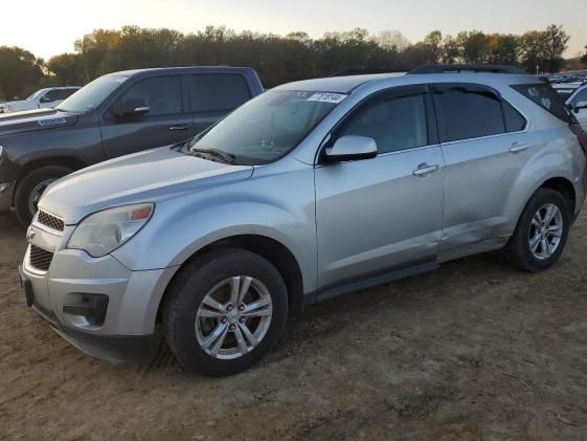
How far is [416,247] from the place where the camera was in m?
4.16

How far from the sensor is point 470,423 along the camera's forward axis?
2871 millimetres

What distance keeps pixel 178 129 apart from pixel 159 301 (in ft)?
15.1

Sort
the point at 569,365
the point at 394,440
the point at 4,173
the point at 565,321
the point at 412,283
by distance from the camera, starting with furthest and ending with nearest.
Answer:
the point at 4,173, the point at 412,283, the point at 565,321, the point at 569,365, the point at 394,440

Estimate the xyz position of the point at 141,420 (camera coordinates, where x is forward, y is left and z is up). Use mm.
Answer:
(3001, 806, -1062)

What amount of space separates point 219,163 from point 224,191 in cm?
46

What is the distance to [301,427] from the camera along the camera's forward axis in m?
2.89

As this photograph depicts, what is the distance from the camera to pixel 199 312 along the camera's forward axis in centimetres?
322

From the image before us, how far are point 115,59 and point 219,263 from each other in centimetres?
8024

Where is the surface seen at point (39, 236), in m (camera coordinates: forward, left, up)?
(3.52, 1.58, -0.10)

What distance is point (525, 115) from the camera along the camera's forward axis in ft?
15.8

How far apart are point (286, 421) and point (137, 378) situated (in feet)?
3.37

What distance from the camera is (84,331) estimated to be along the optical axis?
3142 millimetres

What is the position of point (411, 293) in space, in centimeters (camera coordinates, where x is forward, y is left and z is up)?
(466, -98, -61)

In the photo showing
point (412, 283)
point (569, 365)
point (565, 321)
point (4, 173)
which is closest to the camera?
point (569, 365)

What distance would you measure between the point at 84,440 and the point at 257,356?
42.4 inches

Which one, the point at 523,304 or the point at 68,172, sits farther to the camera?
the point at 68,172

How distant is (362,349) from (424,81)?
2.10 m

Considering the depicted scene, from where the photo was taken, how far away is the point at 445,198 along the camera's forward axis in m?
4.21

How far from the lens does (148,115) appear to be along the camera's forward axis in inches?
285

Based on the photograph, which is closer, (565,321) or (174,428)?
(174,428)

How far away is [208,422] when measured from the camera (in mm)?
2959

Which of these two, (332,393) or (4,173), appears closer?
(332,393)
